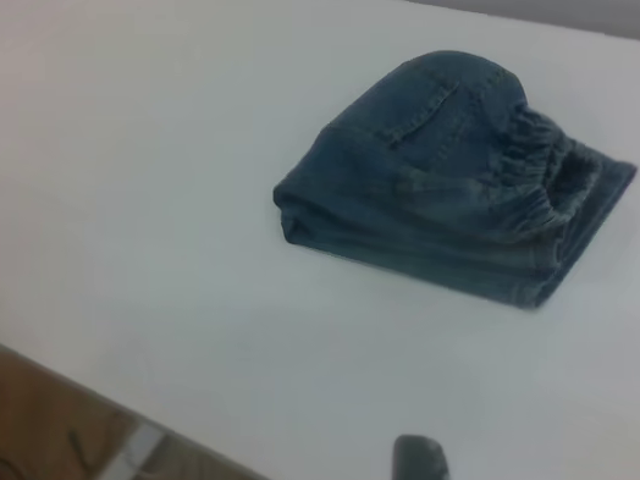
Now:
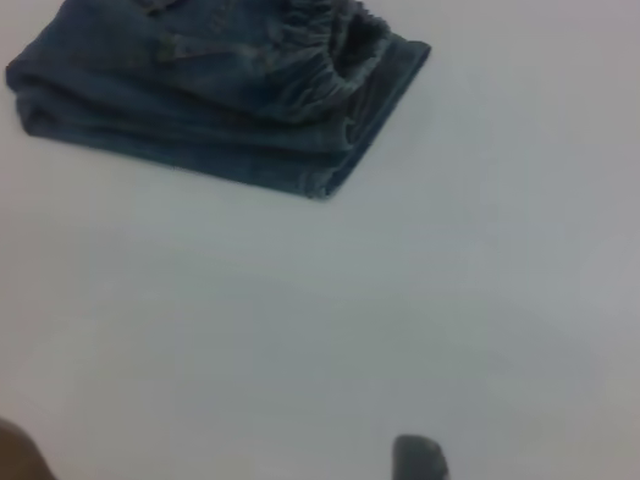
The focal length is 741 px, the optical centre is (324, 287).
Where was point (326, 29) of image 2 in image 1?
[542, 163]
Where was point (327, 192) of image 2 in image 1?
[537, 304]
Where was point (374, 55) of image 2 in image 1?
[585, 188]
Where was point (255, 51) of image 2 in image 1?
[481, 187]
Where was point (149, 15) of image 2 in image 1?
[390, 148]
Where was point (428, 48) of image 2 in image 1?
[634, 168]
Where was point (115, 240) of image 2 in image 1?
[357, 337]
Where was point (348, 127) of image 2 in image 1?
[558, 246]
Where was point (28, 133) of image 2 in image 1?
[289, 242]
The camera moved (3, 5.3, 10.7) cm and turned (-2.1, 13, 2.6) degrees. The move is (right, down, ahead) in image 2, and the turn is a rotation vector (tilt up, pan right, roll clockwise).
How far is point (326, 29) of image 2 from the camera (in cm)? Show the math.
In image 1: (542, 163)
Lens distortion: small
Corrected for the turn = (542, 163) rotated by (2.1, -13, -2.6) degrees = (363, 134)
Disparity in y = 134 − 29 = 105 px
Pixels from centre = 134 − 287 = -153 px
Depth = (focal length × move down − pixels from centre × move ahead) ÷ disparity = (741 × 5.3 − (-153) × 10.7) ÷ 105 = (3927.3 − (-1637.1)) ÷ 105 = 5564.4 ÷ 105 = 53.0 cm
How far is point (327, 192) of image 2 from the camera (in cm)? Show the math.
In image 1: (537, 304)
Lens distortion: small
Corrected for the turn = (537, 304) rotated by (2.1, -13, -2.6) degrees = (363, 271)
Disparity in y = 271 − 192 = 79 px
Pixels from centre = 271 − 287 = -16 px
Depth = (focal length × move down − pixels from centre × move ahead) ÷ disparity = (741 × 5.3 − (-16) × 10.7) ÷ 79 = (3927.3 − (-171.2)) ÷ 79 = 4098.5 ÷ 79 = 51.9 cm
